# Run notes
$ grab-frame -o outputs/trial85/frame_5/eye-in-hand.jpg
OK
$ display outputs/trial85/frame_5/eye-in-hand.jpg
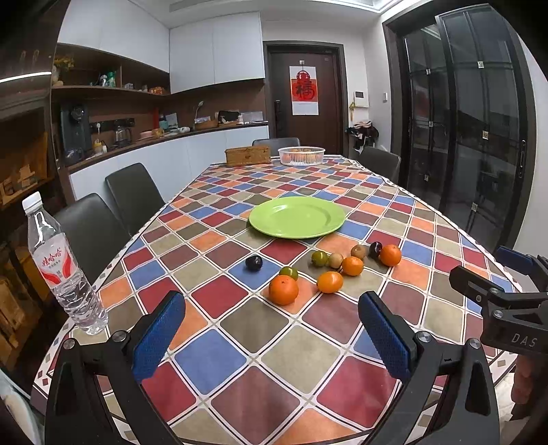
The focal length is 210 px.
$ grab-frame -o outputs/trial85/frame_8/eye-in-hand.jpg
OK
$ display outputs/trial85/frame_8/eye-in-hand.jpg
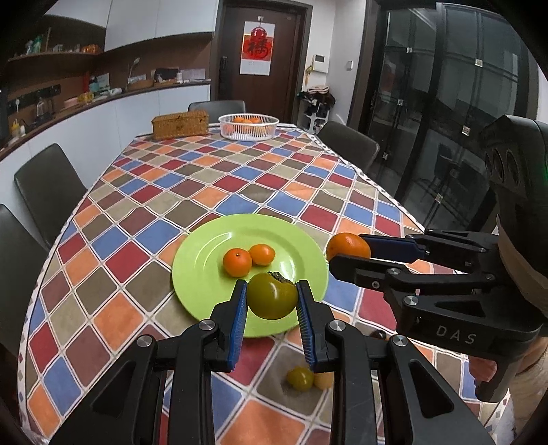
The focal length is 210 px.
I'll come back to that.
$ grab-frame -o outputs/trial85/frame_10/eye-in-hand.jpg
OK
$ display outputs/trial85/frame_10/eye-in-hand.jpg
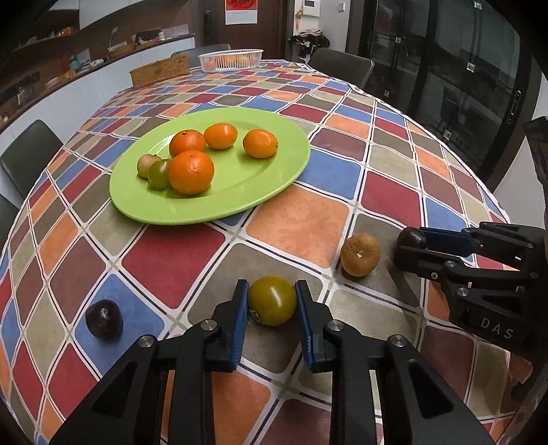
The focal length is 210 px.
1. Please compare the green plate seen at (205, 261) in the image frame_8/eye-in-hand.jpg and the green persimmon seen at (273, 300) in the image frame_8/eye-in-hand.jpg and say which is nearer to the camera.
the green persimmon
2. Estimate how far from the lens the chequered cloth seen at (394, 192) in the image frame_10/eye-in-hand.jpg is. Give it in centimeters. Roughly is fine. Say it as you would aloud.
nineteen centimetres
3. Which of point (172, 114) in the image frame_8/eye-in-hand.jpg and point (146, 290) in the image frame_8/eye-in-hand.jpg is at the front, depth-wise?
point (146, 290) in the image frame_8/eye-in-hand.jpg
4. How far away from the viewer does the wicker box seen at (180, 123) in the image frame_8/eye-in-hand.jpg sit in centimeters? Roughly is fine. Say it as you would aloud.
seventy-five centimetres
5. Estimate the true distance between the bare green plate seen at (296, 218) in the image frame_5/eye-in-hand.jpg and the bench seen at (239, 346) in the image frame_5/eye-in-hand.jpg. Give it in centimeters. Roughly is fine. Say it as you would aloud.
thirty-three centimetres
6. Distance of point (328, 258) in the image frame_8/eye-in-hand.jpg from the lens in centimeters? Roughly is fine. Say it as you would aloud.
fifteen centimetres
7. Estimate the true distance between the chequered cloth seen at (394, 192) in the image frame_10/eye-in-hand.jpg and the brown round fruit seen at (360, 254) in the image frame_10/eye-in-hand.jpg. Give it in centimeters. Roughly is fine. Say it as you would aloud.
twelve centimetres
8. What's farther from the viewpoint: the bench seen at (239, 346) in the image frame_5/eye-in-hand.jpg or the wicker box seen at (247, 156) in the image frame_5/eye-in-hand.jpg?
the wicker box
